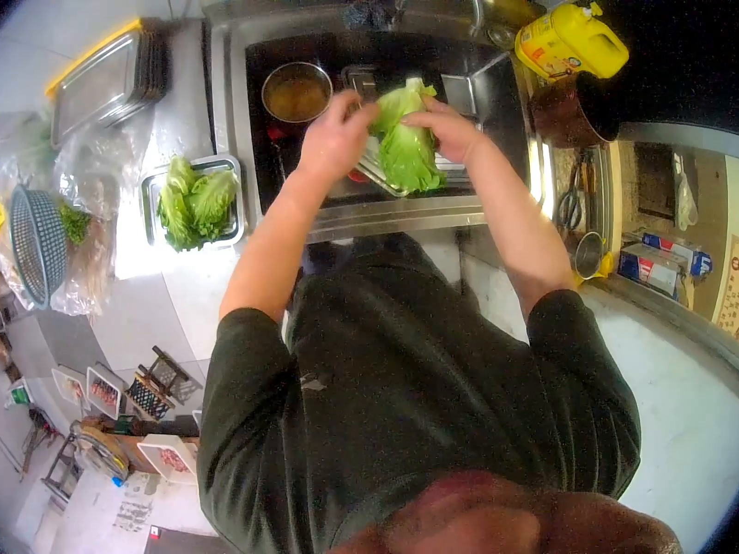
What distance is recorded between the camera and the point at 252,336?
27.1 cm

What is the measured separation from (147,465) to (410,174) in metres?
2.123

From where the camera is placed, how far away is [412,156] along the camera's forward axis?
370 millimetres

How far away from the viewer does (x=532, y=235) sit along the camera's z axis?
33.0 cm

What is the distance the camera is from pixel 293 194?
35.0cm

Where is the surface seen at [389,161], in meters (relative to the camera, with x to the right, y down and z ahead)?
(0.031, -0.165, 0.384)

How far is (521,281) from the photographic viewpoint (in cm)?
34.2

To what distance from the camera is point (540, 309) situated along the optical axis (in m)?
0.310

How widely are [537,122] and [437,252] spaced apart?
37.90 inches

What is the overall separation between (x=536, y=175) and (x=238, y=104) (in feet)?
2.335

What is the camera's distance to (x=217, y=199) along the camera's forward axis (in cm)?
46.7

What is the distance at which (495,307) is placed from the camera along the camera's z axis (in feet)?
3.973

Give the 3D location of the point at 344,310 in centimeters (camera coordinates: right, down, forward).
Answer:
(-3.3, 4.6, 38.5)

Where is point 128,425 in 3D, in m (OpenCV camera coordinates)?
(-1.646, 1.017, 1.220)

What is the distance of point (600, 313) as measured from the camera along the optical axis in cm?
58.1
